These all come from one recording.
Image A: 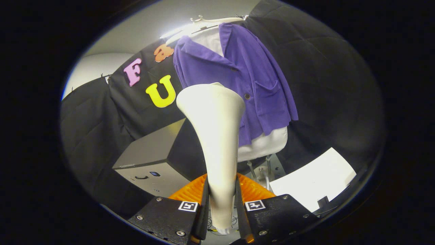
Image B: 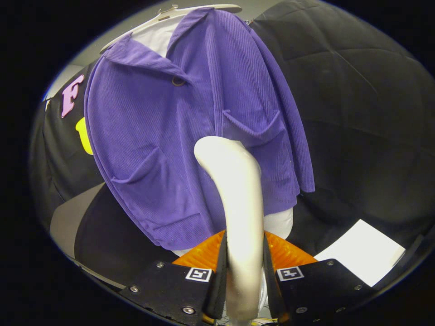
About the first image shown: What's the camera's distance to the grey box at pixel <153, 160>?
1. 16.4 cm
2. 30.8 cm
2. 30.8 cm
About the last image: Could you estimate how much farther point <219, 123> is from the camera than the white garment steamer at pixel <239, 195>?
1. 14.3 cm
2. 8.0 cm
2. 8.0 cm
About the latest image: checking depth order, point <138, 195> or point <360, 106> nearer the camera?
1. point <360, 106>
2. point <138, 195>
2. point <138, 195>
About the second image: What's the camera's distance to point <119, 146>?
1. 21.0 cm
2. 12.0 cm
1. 21.0 cm
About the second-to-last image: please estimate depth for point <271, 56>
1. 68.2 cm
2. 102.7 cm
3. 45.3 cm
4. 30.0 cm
4. 30.0 cm
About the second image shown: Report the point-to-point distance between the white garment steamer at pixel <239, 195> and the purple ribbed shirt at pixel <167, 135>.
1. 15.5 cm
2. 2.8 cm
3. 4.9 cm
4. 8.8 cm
1. 15.5 cm
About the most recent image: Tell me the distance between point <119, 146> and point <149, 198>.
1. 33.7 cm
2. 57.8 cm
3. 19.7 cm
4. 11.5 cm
4. 11.5 cm
